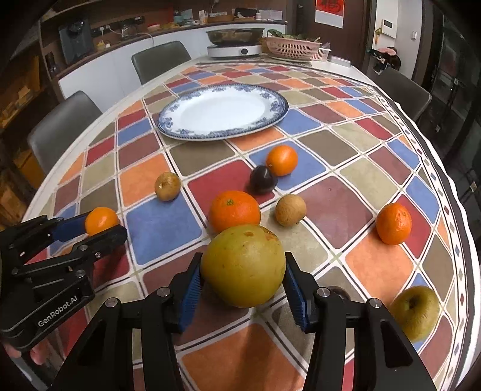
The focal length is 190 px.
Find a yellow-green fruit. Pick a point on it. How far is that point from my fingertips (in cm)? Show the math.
Where the fingertips would meet: pixel (244, 258), depth ≈ 12.9 cm
Yellow-green fruit: pixel (243, 263), depth ≈ 8.6 cm
Forward = object depth - fingertip depth = 8.6 - 12.9 = -4.3 cm
Right of the fingertips ≈ -0.1 cm
Down from the fingertips ≈ -0.9 cm
Straight-line distance = sqrt(forward^2 + right^2 + down^2) = sqrt((-4.3)^2 + (-0.1)^2 + (-0.9)^2) = 4.4 cm
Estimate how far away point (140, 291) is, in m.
0.127
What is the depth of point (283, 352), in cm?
9.9
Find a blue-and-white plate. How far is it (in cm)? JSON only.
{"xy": [231, 110], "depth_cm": 27.7}
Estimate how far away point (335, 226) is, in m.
0.155
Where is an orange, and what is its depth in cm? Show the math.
Pixel: (233, 208)
Edge pixels: (208, 214), (258, 204)
Span in the image = sqrt((258 - 208)^2 + (214 - 204)^2) = 51 px
Real span ≈ 3.9 cm
Distance from the camera = focal length * real span / span in the image = 190 * 3.9 / 51 = 14.5 cm
